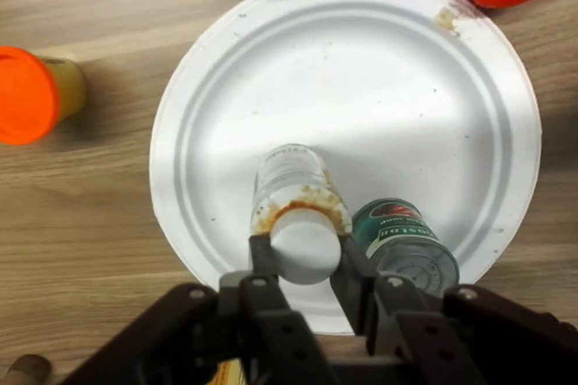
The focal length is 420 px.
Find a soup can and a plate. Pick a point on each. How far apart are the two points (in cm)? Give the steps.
Soup can: pixel (406, 244), depth ≈ 20.6 cm
Plate: pixel (352, 99), depth ≈ 24.7 cm
Difference in the image plane ≈ 8.2 cm
Depth difference = 24.7 − 20.6 = 4.1 cm
Distance = √(difference in the image plane² + depth difference²) = √(8.2² + 4.1²) = 9.2 cm
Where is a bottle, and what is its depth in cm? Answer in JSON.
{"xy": [288, 178], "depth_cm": 18.3}
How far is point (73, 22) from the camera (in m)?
0.259
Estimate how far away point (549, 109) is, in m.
0.234
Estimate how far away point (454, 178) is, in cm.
25.2
